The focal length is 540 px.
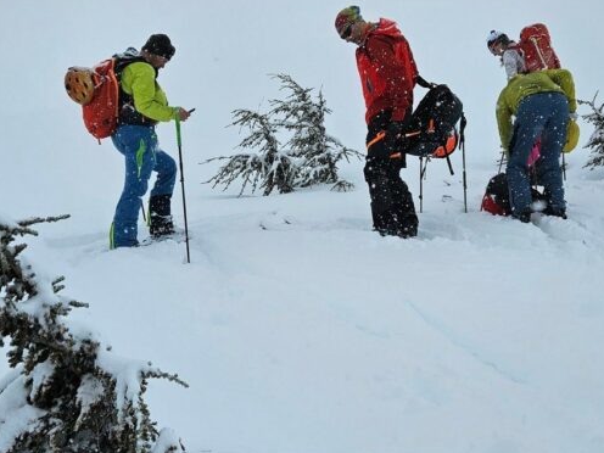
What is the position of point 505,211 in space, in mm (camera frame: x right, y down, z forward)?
(2574, -195, 6672)

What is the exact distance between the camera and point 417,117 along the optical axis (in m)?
6.03

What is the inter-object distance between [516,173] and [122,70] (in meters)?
4.58

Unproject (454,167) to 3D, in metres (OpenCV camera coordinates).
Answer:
(3.31, -1.28, 11.49)

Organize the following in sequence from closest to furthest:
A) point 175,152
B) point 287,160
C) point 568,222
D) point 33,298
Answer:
point 33,298 < point 568,222 < point 287,160 < point 175,152

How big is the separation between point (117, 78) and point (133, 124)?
0.51 metres

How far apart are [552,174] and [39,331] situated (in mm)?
5927

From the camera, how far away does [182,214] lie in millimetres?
8079

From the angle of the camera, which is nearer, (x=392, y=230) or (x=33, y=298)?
(x=33, y=298)

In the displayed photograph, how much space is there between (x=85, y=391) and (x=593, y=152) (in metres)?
10.8

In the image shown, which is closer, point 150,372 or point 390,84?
point 150,372

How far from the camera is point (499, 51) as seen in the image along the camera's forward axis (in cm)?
742

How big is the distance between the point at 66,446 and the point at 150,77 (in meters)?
4.65

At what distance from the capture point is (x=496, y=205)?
6769 mm

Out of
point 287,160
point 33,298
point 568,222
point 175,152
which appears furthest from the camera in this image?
point 175,152

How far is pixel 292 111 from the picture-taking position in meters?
10.9

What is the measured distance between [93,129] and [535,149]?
508 centimetres

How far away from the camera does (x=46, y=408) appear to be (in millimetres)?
1712

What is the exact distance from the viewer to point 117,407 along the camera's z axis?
160 cm

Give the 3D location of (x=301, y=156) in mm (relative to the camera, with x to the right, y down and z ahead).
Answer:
(5, -1447, 11053)

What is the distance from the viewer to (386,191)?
5.81 metres

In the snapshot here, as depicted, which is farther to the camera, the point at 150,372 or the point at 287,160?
the point at 287,160

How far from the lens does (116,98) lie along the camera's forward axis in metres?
5.81
